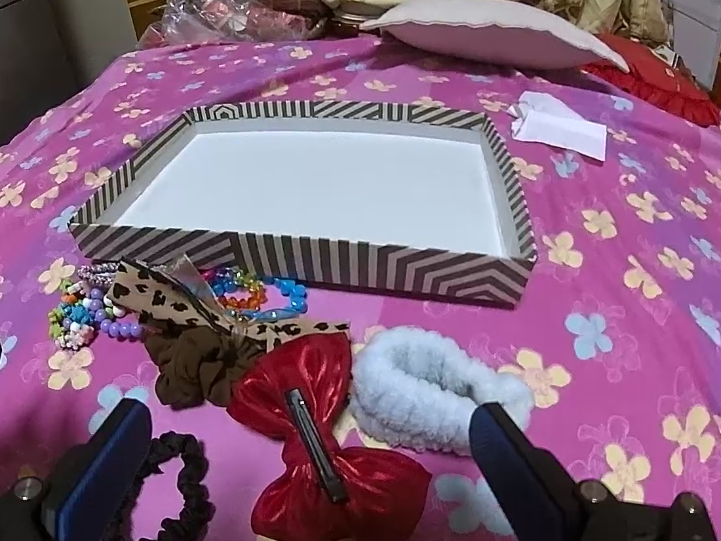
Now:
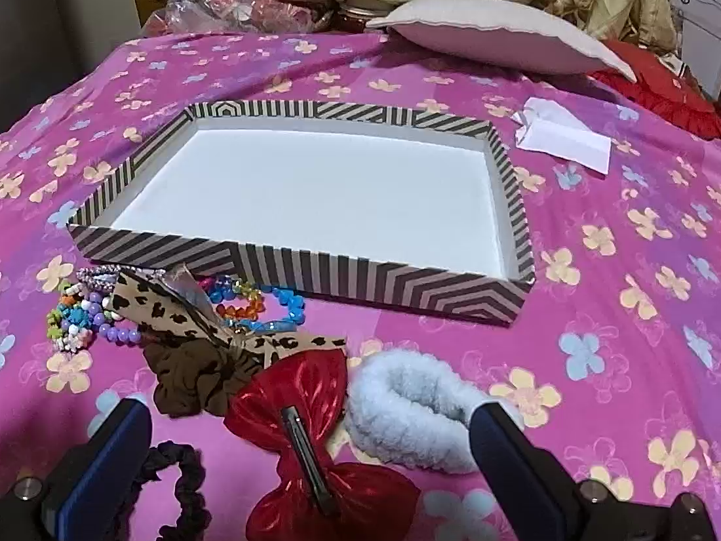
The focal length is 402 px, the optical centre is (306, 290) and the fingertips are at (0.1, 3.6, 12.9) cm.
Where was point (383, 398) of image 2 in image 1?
[388, 375]
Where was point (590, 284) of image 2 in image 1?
[593, 265]
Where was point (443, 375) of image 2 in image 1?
[450, 352]
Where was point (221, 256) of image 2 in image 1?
[222, 247]
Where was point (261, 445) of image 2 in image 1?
[266, 432]
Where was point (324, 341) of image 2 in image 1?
[327, 326]
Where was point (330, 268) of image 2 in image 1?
[331, 254]
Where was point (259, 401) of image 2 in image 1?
[263, 386]
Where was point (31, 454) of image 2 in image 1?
[32, 452]
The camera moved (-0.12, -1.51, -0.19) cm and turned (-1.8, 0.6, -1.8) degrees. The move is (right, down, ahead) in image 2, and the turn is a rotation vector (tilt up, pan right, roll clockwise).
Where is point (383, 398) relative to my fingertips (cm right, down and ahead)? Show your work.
Match in image 1: (388, 375)
Lens distortion: small
Without the rotation = (388, 375) rotated by (1.8, -0.6, 1.8) degrees = (381, 364)
Parallax in y = 364 - 398 = -34 px
Pixels from centre = 364 - 290 = 74 px
Depth = (focal length · move down - pixels from centre · move ahead) / parallax = (402 · (-1.51) - 74 · (-0.19)) / (-34) = (-607.02 - (-14.06)) / (-34) = -592.96 / (-34) = 17.4 cm
Right of the camera ≈ 3.4 cm
Down from the camera ≈ 4.9 cm
Offset = (right, down, depth) - fingertips = (3.4, 4.9, 17.4) - (0.1, 3.6, 12.9) = (3.3, 1.3, 4.5) cm
If I closed now, would that point be between the fingertips? no
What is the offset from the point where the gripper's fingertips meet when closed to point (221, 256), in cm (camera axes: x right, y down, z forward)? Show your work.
Match in image 1: (222, 247)
Lens distortion: small
Without the rotation = (222, 247) rotated by (1.8, -0.6, 1.8) degrees = (219, 231)
Parallax in y = 231 - 256 = -25 px
Pixels from centre = 231 - 290 = -59 px
Depth = (focal length · move down - pixels from centre · move ahead) / parallax = (402 · (-1.51) - (-59) · (-0.19)) / (-25) = (-607.02 - 11.21) / (-25) = -618.23 / (-25) = 24.7 cm
Right of the camera = (x - centre x) · depth / focal length = (221 - 306) · 24.7 / 402 = -5.2 cm
Down from the camera = (y - centre y) · depth / focal length = (256 - 290) · 24.7 / 402 = -2.1 cm
Offset = (right, down, depth) - fingertips = (-5.2, -2.1, 24.7) - (0.1, 3.6, 12.9) = (-5.3, -5.7, 11.8) cm
If I closed now, would that point be between the fingertips? no
